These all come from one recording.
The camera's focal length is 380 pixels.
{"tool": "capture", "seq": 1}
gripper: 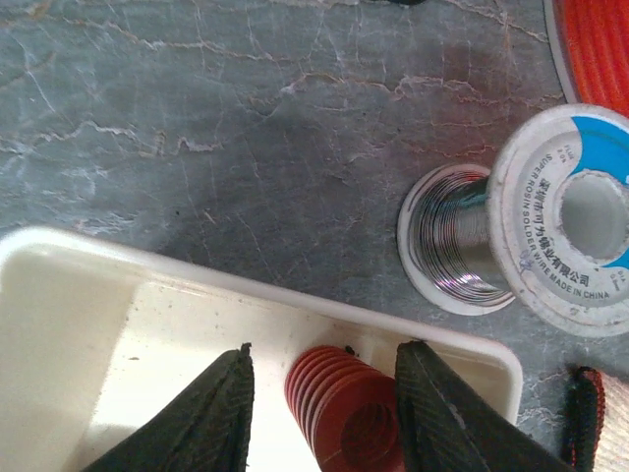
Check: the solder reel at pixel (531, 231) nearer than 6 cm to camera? no
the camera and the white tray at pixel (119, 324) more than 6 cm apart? yes
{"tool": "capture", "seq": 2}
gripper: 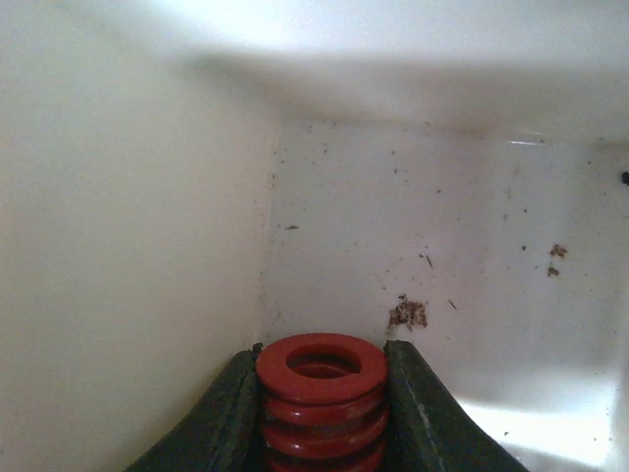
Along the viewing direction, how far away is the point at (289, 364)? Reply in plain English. I'd say 9.2 cm.
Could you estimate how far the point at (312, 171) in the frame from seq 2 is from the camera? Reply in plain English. It's roughly 9.5 cm from the lens.
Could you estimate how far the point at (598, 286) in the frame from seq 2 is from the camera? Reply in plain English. Approximately 8.8 cm.
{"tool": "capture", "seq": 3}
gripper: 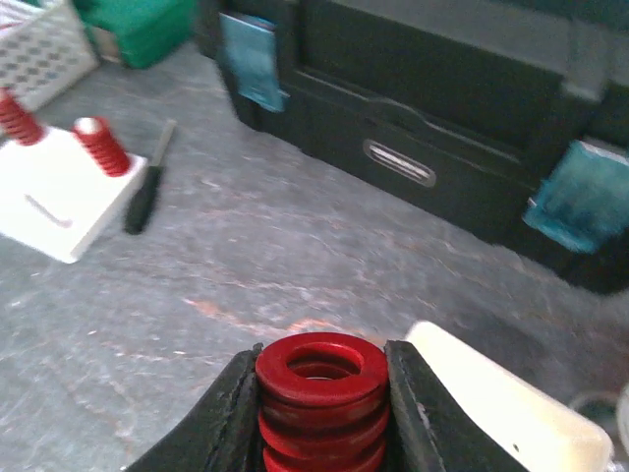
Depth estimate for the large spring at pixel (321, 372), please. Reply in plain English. Maybe 9.7 cm.
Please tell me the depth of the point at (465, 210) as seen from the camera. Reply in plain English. I'd say 29.9 cm.
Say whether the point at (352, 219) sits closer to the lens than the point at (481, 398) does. no
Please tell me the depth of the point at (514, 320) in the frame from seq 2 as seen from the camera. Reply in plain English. Roughly 9.1 cm from the viewpoint.
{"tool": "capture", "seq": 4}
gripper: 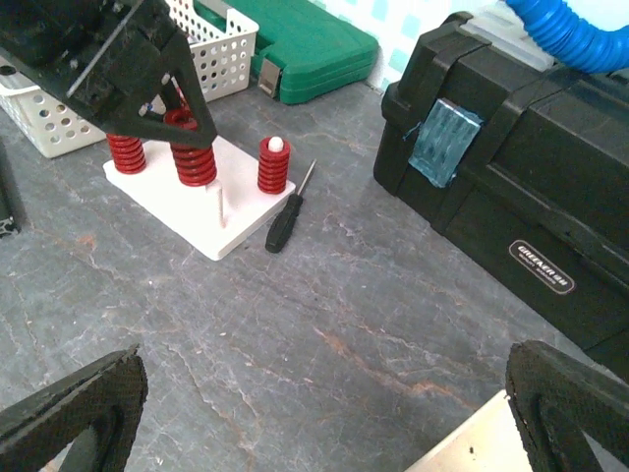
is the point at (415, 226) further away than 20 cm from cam yes
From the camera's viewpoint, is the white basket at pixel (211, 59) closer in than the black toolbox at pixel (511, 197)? no
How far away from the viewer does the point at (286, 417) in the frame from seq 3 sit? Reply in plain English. I'd say 7.6 cm.
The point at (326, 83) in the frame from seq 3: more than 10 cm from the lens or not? yes
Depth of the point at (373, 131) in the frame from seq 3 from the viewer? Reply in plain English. 28.5 cm.
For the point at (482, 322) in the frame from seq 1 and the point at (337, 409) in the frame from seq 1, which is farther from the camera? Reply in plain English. The point at (482, 322) in the frame from seq 1 is farther.
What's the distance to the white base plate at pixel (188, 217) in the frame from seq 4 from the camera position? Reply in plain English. 35.6 cm or so.
